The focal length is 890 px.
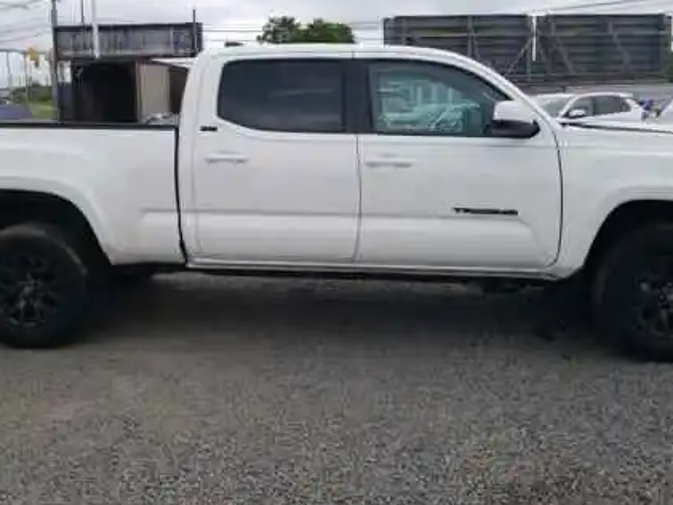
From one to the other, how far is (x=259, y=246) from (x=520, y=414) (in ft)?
6.13

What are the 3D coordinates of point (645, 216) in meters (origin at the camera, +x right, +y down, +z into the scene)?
(1.85, -0.22, 5.37)

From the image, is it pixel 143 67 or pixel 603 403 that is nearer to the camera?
pixel 603 403

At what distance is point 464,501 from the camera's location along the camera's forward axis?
11.8 ft

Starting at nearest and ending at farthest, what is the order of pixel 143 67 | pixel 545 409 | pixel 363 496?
pixel 363 496 < pixel 545 409 < pixel 143 67

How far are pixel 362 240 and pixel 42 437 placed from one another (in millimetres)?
2129

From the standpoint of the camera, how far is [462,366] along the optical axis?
526cm

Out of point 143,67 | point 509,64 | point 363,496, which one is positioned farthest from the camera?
point 509,64

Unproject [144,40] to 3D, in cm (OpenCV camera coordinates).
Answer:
(-591, -653, 2733)

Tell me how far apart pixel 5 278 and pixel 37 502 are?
2.37m

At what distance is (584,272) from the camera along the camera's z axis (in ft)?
18.0

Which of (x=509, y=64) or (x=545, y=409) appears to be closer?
(x=545, y=409)

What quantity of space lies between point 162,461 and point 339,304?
292 centimetres

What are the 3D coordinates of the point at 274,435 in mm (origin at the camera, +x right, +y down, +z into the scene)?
(-298, 872, 4260)

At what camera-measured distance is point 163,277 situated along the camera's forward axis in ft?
25.2

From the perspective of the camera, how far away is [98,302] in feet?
19.1

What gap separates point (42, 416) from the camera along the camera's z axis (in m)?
4.53

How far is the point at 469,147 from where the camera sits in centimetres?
524

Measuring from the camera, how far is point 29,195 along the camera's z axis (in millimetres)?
5567

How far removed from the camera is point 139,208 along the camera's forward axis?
542 centimetres

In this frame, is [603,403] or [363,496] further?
[603,403]

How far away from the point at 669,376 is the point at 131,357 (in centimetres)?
318

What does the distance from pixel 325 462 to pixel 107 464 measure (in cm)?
96
